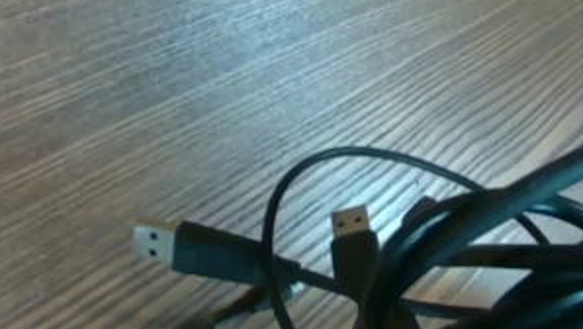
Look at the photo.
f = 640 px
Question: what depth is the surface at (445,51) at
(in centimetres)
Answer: The depth is 37.5 cm.

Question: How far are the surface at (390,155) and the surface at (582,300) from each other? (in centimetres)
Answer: Approximately 22.6 cm.

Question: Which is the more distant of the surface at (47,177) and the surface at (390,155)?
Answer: I'd go with the surface at (390,155).

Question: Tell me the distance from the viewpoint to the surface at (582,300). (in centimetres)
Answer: Looks like 12.0 cm.

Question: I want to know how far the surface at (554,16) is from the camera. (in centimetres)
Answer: Depth: 46.1 cm.

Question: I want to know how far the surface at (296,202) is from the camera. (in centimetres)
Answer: Its depth is about 30.3 cm.

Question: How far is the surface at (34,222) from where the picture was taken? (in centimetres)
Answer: Approximately 22.7 cm.

